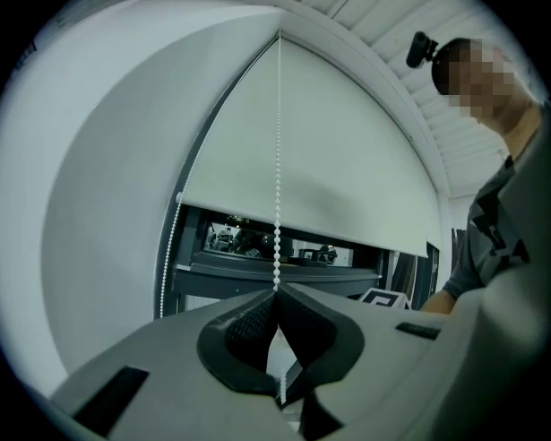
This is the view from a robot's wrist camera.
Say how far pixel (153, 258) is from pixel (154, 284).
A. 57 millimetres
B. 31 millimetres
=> A.
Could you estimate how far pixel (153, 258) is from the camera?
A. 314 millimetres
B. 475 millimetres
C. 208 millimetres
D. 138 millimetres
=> C.
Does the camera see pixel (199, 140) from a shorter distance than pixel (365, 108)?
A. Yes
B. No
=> A.
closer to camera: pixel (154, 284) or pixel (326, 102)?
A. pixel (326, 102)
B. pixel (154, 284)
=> B.
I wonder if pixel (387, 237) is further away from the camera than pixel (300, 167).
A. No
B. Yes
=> B.
